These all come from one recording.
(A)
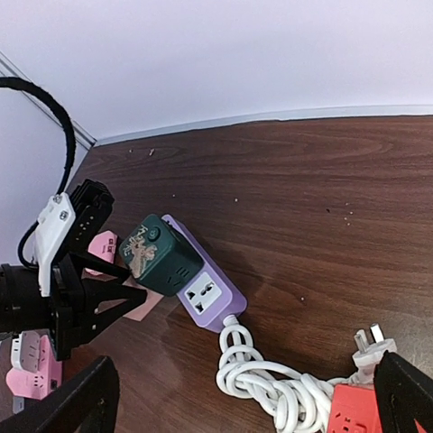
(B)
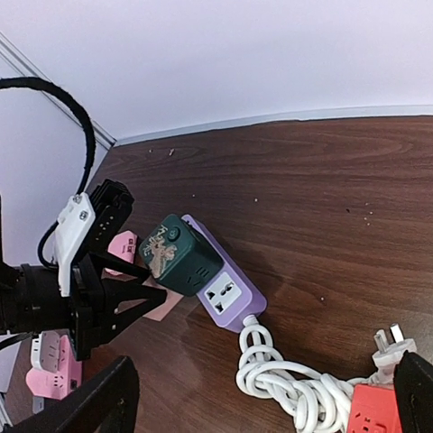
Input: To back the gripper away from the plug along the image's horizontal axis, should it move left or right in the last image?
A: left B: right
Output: A
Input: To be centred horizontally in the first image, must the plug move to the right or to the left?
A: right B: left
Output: B
